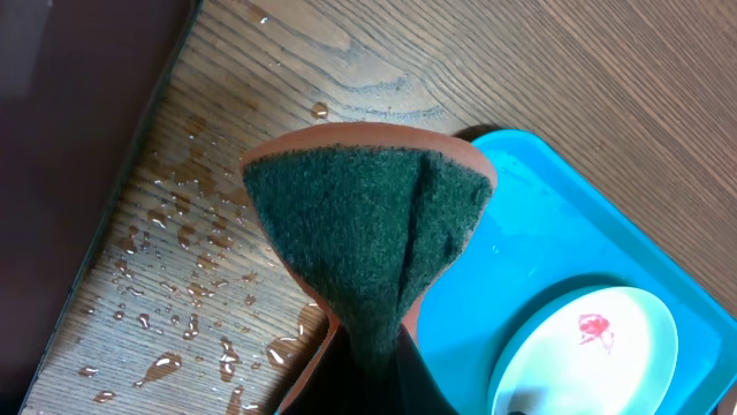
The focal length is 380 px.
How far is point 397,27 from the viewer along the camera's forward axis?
0.218 meters

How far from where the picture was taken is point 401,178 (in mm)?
76

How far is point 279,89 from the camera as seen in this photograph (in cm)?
20.9

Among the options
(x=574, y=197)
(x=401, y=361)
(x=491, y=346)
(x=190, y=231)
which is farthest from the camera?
(x=491, y=346)

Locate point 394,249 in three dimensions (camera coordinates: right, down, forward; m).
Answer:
(0.005, 0.008, 0.076)

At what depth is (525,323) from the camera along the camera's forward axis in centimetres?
30.2

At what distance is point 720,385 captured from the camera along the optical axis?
38.5 cm

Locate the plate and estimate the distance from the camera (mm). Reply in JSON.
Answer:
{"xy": [593, 346], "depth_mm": 326}

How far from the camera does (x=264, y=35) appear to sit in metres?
0.200

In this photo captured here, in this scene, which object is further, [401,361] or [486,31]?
[486,31]

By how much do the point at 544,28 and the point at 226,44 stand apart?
198 millimetres

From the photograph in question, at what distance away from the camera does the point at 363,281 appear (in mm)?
75

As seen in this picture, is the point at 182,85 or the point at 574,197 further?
the point at 574,197

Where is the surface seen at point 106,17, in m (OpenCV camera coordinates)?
(-0.126, -0.091, 0.177)

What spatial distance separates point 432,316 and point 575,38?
217 mm

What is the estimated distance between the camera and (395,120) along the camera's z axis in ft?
0.759

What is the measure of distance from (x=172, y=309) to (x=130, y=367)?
0.046 meters

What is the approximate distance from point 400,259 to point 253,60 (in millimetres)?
170
